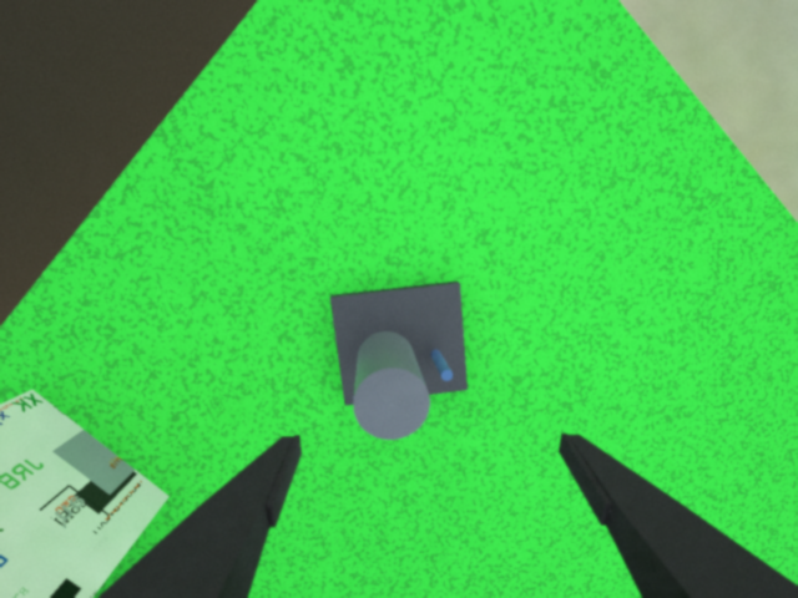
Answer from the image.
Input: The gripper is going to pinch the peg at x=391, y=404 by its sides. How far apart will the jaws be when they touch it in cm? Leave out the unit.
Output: 3.3
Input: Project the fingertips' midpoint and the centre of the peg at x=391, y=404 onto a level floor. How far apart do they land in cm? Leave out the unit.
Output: 1.3
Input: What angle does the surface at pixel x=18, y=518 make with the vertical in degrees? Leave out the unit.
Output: 0
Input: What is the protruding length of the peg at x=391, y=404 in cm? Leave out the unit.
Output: 5.8
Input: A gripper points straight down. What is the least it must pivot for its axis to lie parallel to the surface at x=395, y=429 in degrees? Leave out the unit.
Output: 90
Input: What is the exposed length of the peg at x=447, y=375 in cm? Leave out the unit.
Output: 3.2
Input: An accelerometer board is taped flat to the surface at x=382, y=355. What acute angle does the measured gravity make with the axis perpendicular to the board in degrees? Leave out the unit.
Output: 90
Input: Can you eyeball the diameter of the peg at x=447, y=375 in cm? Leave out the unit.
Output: 0.6
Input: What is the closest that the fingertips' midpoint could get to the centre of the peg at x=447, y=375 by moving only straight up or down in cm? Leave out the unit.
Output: 1.7
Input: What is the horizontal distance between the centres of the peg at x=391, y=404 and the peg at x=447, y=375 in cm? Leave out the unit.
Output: 2.9
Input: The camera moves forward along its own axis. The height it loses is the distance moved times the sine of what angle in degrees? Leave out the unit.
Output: 79
